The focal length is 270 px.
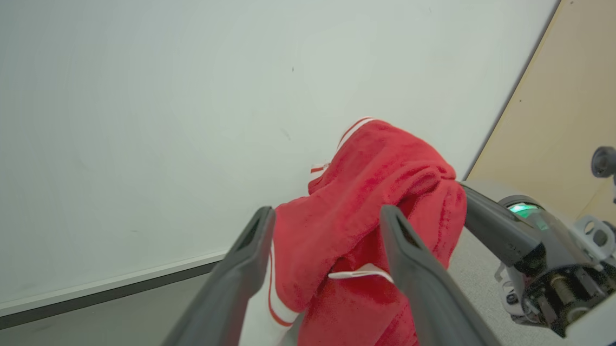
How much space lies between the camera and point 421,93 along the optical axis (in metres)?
1.010

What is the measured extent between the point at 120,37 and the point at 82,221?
0.364 metres

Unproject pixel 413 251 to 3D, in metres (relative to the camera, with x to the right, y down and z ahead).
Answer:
(0.034, 0.025, 0.080)

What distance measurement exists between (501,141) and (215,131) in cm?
165.9

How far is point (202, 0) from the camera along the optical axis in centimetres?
50.3

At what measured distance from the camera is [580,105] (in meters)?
1.173

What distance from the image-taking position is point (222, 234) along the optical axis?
2.485ft

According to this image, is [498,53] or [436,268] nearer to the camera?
[436,268]

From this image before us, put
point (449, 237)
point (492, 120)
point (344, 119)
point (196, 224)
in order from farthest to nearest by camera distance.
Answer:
point (492, 120) → point (344, 119) → point (196, 224) → point (449, 237)

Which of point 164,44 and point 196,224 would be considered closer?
point 164,44

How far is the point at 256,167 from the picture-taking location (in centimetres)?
72.5

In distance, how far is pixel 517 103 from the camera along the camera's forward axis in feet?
4.801

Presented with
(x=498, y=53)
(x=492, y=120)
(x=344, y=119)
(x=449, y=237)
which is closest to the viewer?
(x=449, y=237)

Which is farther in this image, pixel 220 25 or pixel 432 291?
pixel 220 25

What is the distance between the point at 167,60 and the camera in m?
0.510

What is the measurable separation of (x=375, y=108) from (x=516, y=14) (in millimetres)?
907

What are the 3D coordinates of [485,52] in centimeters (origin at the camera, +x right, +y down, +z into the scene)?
(78.1, -53.2, 114.0)

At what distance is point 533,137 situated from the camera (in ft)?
4.530

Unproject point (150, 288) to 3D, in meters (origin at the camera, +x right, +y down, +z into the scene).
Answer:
(-0.415, 0.306, 0.683)

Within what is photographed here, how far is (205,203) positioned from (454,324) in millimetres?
693

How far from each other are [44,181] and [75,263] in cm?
20.2

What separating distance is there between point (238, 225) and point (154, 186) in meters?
0.259

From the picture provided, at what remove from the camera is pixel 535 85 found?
1352mm
